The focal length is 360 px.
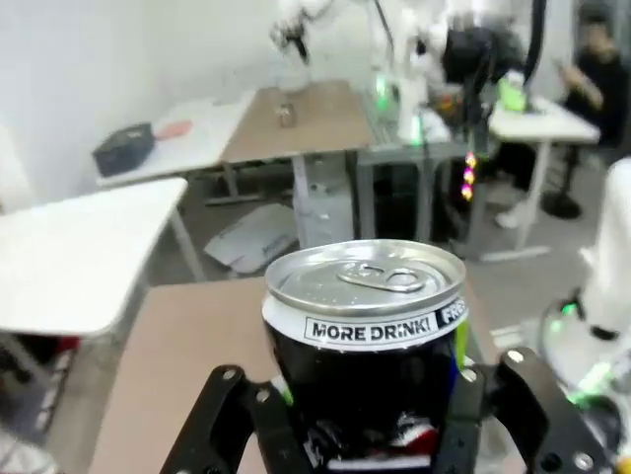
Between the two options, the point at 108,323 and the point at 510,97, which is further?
the point at 108,323

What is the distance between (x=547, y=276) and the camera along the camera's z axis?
1.634m

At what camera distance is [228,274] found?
191.1 centimetres

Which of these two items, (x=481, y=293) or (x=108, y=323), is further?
(x=481, y=293)

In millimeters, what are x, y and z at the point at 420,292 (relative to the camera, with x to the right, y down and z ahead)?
(29, 14, 96)

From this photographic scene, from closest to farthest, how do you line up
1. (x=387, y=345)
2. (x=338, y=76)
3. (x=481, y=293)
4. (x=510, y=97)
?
1. (x=387, y=345)
2. (x=510, y=97)
3. (x=481, y=293)
4. (x=338, y=76)

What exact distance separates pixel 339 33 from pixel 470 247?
1.694 m

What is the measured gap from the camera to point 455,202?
1821mm

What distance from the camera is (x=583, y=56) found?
1564mm

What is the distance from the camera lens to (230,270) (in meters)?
1.933

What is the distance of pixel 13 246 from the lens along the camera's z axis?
2.648 ft

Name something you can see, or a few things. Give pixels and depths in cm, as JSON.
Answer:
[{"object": "black drink can", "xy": [368, 342], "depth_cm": 8.7}]

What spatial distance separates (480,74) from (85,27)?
6.679 ft

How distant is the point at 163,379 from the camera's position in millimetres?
474

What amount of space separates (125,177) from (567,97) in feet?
7.921

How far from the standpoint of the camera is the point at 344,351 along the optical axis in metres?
0.087

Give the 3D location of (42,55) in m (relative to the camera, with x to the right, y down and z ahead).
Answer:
(-1.248, -0.853, 1.119)

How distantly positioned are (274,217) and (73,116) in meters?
1.354
